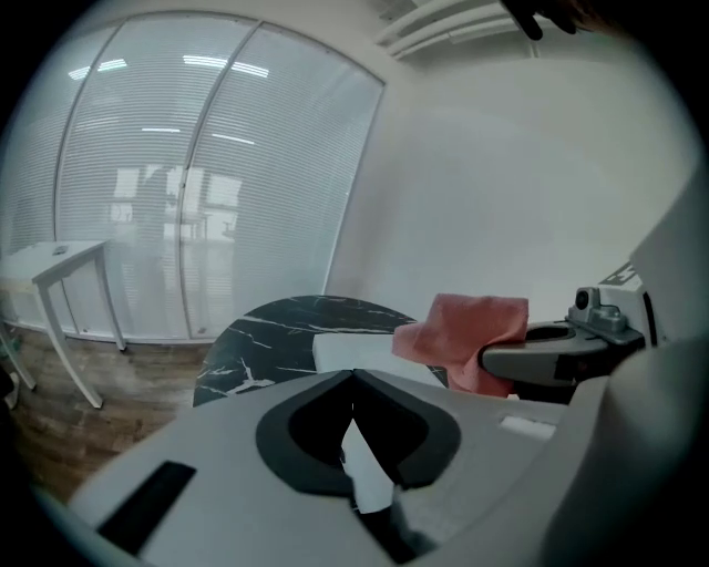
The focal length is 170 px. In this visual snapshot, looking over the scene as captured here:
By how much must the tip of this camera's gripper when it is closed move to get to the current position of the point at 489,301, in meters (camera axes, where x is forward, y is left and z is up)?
(0.003, -0.102, 0.039)

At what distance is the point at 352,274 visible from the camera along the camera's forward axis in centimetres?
147.6

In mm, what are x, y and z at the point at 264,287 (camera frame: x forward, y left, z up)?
(1137, 650, -21)

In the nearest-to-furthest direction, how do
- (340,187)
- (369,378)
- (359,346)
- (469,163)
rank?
(369,378) < (359,346) < (469,163) < (340,187)

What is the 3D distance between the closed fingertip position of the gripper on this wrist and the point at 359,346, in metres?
0.264

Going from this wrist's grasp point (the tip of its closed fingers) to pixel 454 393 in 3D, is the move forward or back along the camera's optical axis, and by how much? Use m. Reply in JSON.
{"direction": "back", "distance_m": 0.051}

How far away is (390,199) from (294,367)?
4.386 ft

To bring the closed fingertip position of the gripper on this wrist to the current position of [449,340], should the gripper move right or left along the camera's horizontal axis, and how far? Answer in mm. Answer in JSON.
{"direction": "right", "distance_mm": 69}

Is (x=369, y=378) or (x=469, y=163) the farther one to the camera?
(x=469, y=163)

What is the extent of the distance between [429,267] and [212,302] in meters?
1.479

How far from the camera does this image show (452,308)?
0.121 m

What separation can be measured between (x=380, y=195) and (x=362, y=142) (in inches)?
17.77

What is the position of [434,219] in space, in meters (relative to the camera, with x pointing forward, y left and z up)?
(0.955, -0.514, 0.409)

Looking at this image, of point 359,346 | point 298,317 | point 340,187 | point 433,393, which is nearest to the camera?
point 433,393

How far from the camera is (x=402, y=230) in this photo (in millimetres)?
1161

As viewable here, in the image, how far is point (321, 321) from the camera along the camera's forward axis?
528 millimetres

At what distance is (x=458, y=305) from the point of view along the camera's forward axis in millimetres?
120

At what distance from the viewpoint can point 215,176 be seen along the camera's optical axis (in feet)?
2.317

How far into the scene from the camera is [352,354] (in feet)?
1.083

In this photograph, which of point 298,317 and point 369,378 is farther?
point 298,317

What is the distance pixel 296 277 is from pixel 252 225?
492 millimetres

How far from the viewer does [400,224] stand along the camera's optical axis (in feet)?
3.847

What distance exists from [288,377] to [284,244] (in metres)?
0.998

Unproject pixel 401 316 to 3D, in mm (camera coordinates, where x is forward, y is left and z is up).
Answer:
(735, -219, -144)

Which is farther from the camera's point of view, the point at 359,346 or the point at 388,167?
the point at 388,167

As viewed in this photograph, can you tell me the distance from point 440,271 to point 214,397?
1.074 metres

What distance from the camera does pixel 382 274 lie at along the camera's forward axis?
130.9 centimetres
